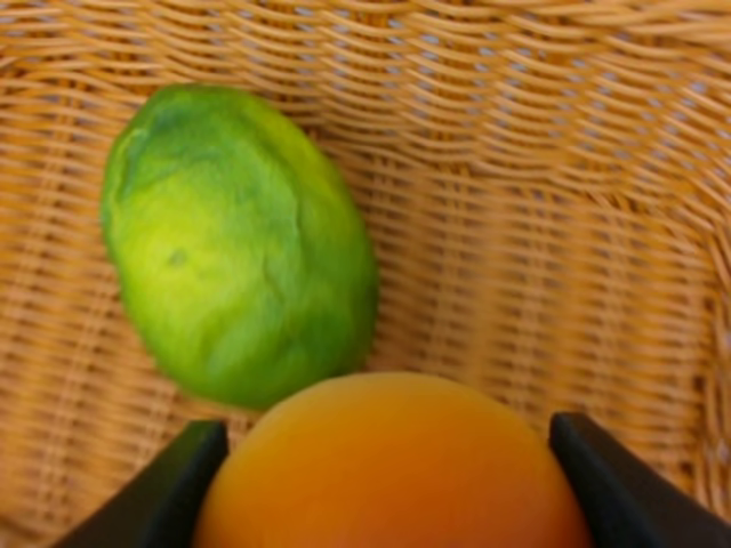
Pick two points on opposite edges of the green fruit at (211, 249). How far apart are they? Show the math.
Real size ≈ 6.3 cm
Endpoints: (121, 289), (347, 191)
Apparent size = √((347 - 121)² + (289 - 191)²) = 246 px
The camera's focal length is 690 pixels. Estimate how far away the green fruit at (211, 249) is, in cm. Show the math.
Distance = focal length × real size / apparent size = 690 × 6.3 / 246 = 17.7 cm
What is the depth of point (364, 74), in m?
0.210
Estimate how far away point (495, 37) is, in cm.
19.8
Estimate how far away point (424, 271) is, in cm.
23.2
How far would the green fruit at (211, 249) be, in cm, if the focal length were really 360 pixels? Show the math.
Distance = focal length × real size / apparent size = 360 × 6.3 / 246 = 9.2 cm
